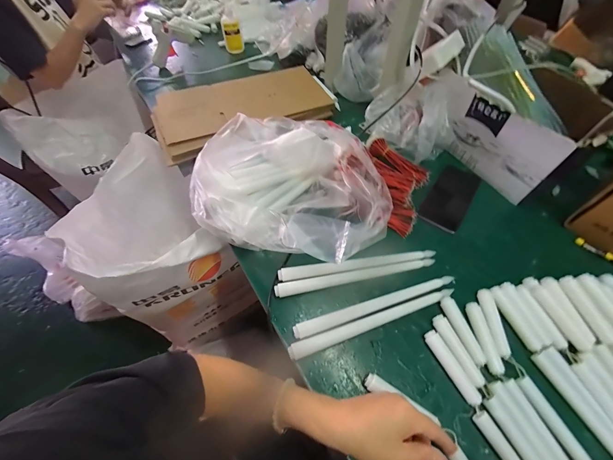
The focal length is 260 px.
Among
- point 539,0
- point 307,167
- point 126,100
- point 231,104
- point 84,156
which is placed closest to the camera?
point 307,167

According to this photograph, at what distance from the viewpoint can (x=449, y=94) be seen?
49.7 centimetres

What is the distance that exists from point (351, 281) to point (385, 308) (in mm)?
61

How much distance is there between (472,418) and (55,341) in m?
1.52

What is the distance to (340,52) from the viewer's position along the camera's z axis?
63.4 cm

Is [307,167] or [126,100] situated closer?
[307,167]

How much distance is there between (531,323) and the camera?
367mm

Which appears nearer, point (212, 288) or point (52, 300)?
point (212, 288)

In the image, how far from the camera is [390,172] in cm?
50.0

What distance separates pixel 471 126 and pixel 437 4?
306 mm

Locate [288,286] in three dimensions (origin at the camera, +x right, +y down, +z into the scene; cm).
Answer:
(-2.6, 8.5, 39.8)

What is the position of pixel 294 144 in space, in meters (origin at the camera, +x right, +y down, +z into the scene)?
(-0.022, -0.149, 0.460)

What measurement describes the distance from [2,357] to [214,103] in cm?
141.3

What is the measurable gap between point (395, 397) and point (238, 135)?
0.45 m

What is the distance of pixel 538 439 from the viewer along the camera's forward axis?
30.4 cm

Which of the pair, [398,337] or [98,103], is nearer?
[398,337]

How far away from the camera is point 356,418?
27.5cm

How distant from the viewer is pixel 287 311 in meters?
0.39

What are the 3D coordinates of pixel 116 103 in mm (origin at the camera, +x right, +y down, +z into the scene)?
(-721, -479, 1002)

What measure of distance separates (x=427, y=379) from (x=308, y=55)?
0.83 m

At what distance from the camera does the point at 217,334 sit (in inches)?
40.06

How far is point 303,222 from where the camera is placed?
371mm

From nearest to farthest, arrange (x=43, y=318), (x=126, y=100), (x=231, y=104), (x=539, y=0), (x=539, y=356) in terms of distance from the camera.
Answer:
(x=539, y=356) < (x=231, y=104) < (x=126, y=100) < (x=43, y=318) < (x=539, y=0)
